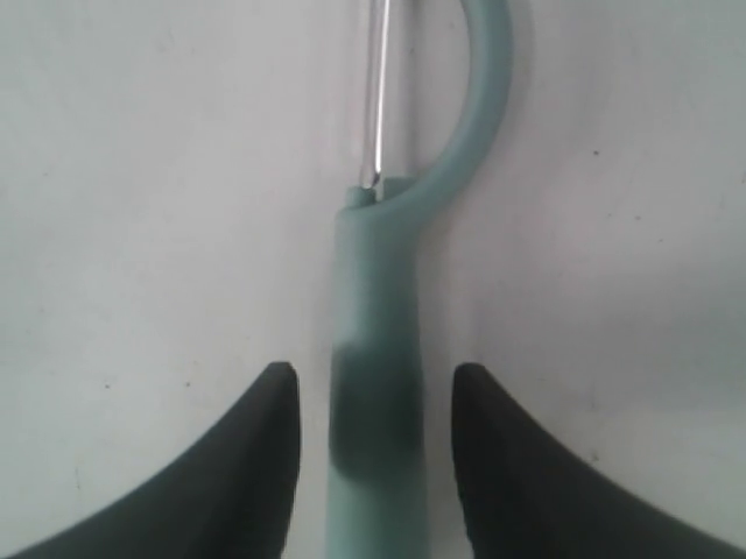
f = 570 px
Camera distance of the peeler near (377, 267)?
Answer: 4.7 inches
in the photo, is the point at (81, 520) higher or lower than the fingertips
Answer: lower
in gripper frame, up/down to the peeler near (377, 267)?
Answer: 1.1 inches up
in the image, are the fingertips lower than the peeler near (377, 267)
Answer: yes
